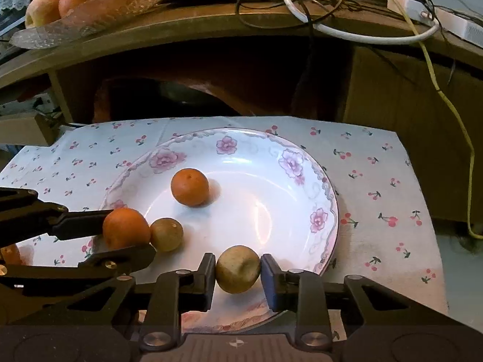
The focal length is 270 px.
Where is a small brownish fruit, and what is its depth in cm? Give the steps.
Location: (167, 234)
Endpoints: (166, 217), (167, 252)
Apparent size = sqrt((167 - 166)^2 + (252 - 217)^2) = 35 px
True size: about 2.5 cm
Depth = focal length * true size / apparent size = 270 * 2.5 / 35 = 19.3 cm
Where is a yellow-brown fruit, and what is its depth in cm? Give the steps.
Location: (238, 268)
Endpoints: (238, 245), (238, 293)
Apparent size = 293 - 245 = 48 px
True size: about 2.5 cm
Depth = focal length * true size / apparent size = 270 * 2.5 / 48 = 14.1 cm
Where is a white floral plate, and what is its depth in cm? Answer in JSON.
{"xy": [272, 200], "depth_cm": 21.6}
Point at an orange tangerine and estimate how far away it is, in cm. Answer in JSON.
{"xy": [126, 228], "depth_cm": 16.3}
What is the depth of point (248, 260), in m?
0.134
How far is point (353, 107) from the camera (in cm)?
27.8
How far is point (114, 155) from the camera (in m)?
0.296
